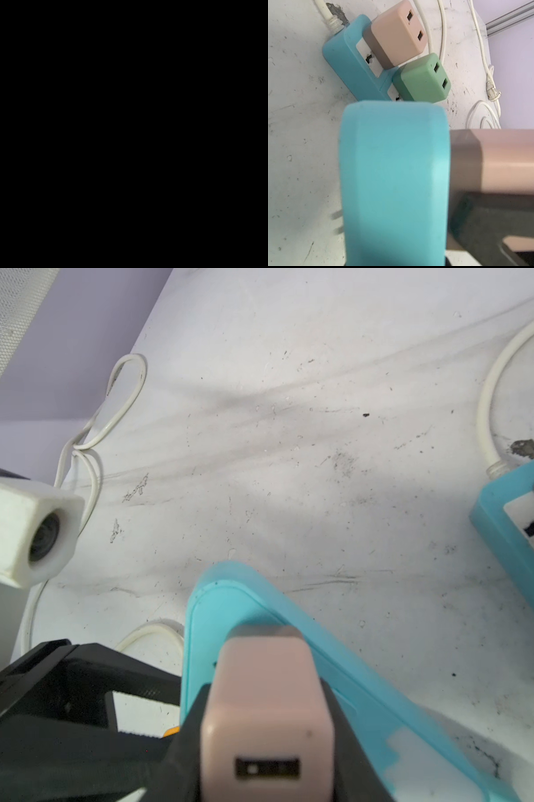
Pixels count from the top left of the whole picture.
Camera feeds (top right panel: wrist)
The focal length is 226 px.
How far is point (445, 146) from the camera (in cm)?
6.2
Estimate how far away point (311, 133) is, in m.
0.188
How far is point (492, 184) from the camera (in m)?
0.077
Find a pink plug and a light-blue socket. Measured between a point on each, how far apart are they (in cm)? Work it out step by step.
Pink plug: at (531, 160), depth ~ 7.4 cm
Light-blue socket: at (392, 204), depth ~ 6.3 cm
Difference in the image plane ~ 4.7 cm
Depth difference = 7.4 - 6.3 = 1.1 cm
Total distance = sqrt(difference in the image plane**2 + depth difference**2) = sqrt(4.7**2 + 1.1**2) = 4.8 cm
